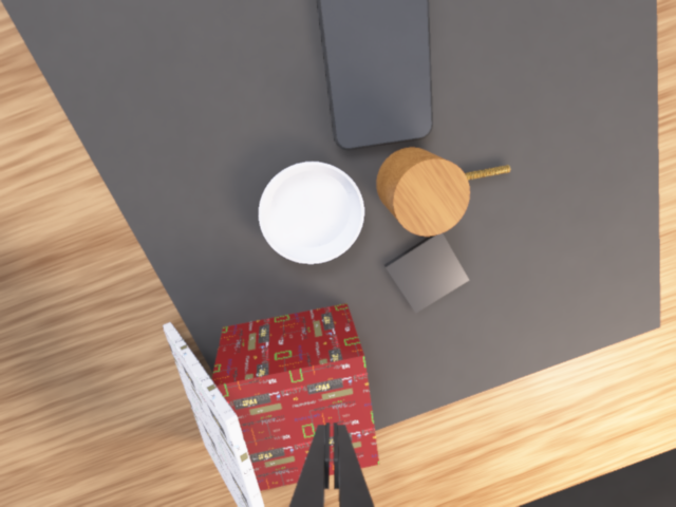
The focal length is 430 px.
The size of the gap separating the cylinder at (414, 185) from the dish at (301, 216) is 0.6 in.
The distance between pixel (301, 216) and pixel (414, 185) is 3.6 in.
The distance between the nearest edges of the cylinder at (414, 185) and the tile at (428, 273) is 0.9 in.
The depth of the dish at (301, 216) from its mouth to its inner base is 0.5 in.
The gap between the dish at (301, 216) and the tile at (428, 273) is 1.6 in.
